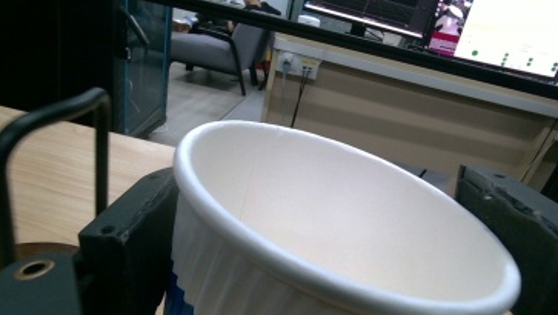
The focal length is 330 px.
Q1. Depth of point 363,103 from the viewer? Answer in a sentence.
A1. Its depth is about 139 centimetres.

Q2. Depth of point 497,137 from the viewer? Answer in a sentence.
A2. Its depth is about 135 centimetres.

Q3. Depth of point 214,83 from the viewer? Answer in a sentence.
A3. Its depth is about 339 centimetres.

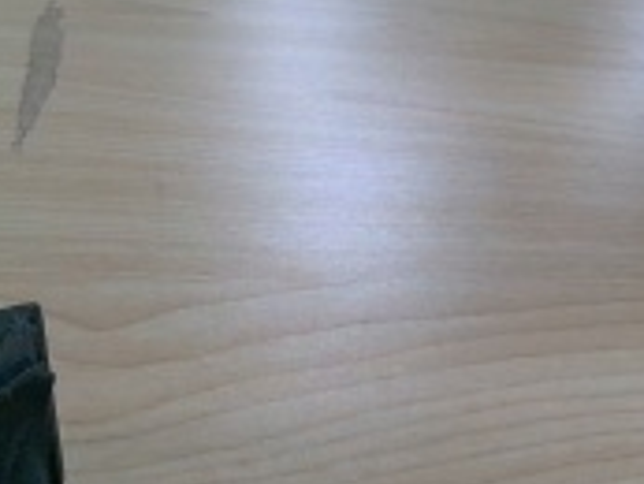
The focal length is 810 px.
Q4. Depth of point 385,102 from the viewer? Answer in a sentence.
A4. Its depth is about 27 centimetres.

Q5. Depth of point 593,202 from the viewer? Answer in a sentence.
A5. Its depth is about 24 centimetres.

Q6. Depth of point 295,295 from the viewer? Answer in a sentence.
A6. Its depth is about 18 centimetres.

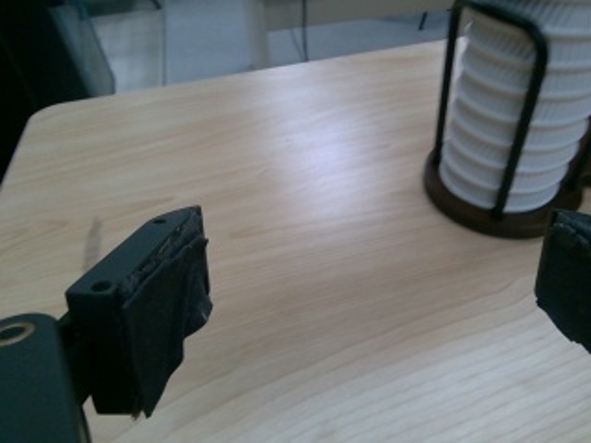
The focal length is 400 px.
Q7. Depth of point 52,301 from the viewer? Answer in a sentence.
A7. Its depth is about 24 centimetres.

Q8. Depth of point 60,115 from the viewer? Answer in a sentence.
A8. Its depth is about 41 centimetres.

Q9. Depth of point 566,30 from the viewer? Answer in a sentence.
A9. Its depth is about 17 centimetres.

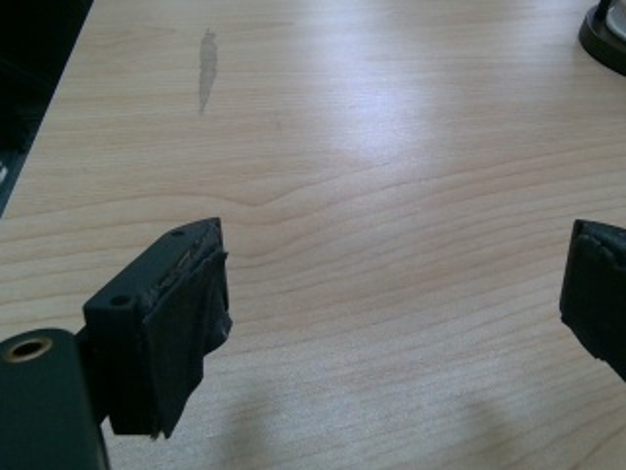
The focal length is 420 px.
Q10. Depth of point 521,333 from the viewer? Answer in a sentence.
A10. Its depth is about 12 centimetres.

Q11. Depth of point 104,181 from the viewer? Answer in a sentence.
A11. Its depth is about 17 centimetres.

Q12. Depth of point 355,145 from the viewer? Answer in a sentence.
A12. Its depth is about 19 centimetres.

